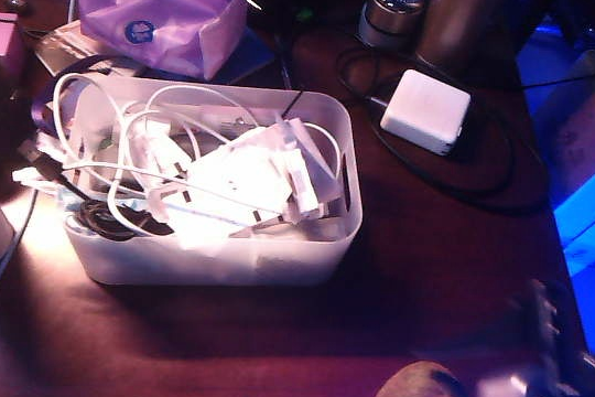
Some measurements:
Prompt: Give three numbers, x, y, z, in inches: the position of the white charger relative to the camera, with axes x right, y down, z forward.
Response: 5.2, -4.1, 20.9

